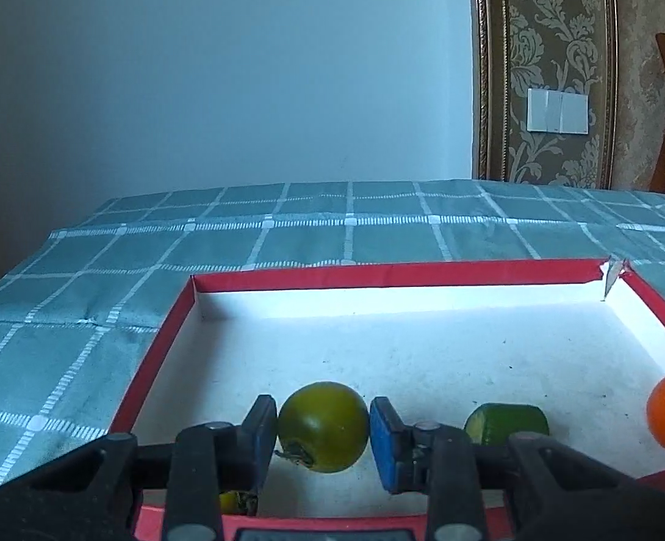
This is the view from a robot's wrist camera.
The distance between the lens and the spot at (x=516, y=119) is 82.7 cm.
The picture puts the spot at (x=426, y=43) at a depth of 79.7 cm.
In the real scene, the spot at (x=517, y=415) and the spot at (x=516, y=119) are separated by 80.0 cm, point to point.
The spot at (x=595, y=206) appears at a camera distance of 55.0 cm.
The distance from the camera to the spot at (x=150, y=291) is 36.2 cm.
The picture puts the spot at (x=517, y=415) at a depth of 17.7 cm.
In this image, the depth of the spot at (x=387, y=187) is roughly 62.3 cm.
